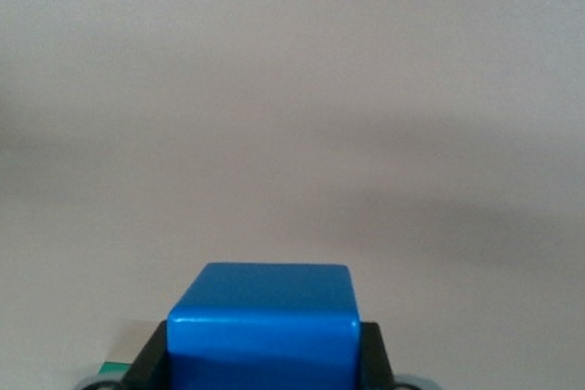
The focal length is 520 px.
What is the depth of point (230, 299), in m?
0.139
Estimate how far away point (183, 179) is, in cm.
47.8
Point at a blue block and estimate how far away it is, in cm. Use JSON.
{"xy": [263, 337], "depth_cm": 13.2}
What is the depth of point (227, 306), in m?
0.134
